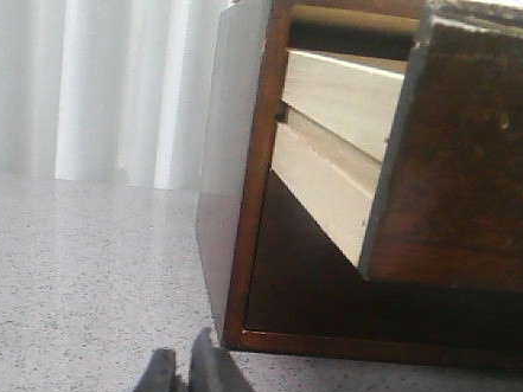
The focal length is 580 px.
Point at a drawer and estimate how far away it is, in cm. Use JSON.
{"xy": [427, 162], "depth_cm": 17.0}
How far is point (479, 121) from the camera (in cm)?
16.6
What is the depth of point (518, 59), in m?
0.160
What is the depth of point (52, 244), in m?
0.511
